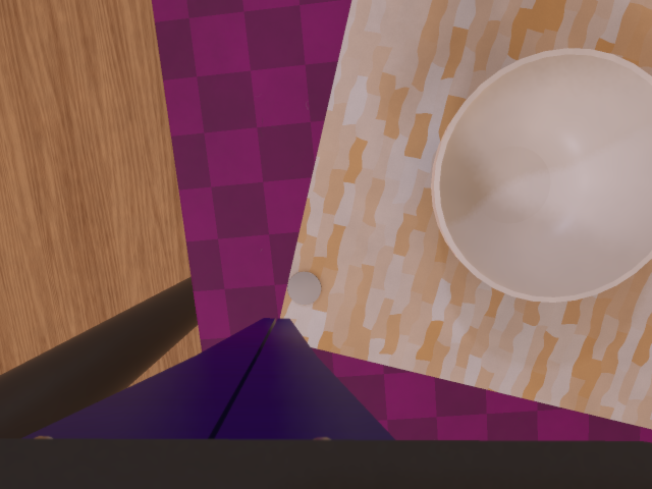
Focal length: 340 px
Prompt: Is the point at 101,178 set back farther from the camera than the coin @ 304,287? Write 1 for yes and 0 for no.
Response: 1

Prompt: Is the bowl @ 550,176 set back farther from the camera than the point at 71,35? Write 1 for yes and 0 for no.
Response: 0

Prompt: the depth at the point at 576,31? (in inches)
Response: Around 8.7 in.

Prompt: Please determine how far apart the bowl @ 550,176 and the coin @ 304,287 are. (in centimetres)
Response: They're about 18.5 cm apart.

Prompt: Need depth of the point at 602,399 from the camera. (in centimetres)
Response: 25.3 cm, roughly.

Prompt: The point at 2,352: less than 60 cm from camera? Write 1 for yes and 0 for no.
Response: 0

